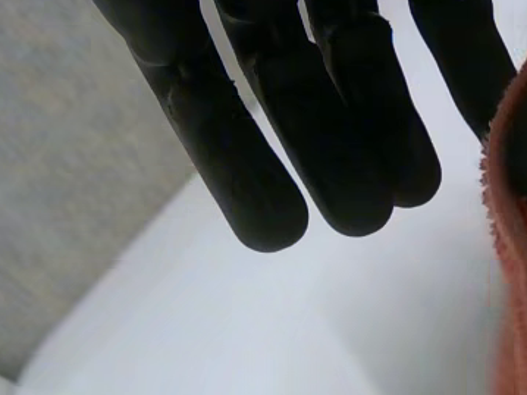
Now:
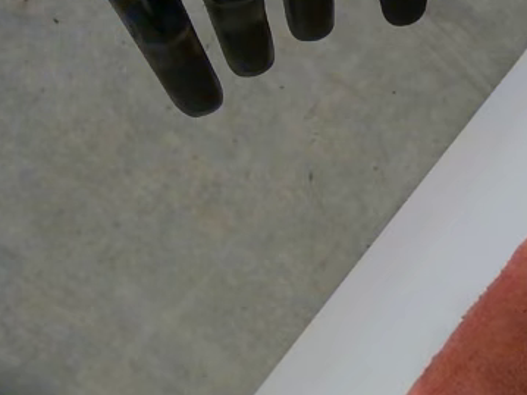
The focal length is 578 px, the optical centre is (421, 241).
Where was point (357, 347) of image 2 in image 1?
[208, 237]
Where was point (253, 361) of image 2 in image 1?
[95, 247]
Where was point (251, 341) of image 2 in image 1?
[94, 226]
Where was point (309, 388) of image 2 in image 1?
[156, 276]
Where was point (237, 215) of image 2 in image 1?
[77, 87]
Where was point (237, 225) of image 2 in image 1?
[77, 99]
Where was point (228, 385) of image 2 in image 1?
[66, 271]
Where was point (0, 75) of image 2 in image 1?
out of view
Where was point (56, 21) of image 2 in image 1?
out of view
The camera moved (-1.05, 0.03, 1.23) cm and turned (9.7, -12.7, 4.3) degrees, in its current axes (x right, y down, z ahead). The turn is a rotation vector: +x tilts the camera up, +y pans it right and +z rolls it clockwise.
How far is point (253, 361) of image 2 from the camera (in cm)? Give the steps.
In image 1: (95, 247)
Lens distortion: small
With the camera's turn undone = (95, 247) rotated by (-9.7, 12.7, -4.3) degrees = (248, 359)
Disparity in x = 248 - 253 = -5 px, too small to triangulate
Depth ~ 63.5 cm
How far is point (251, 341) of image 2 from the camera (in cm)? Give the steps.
In image 1: (94, 226)
Lens distortion: small
With the camera's turn undone = (94, 226) rotated by (-9.7, 12.7, -4.3) degrees = (247, 340)
Disparity in x = 247 - 251 = -4 px, too small to triangulate
Depth ~ 63.1 cm
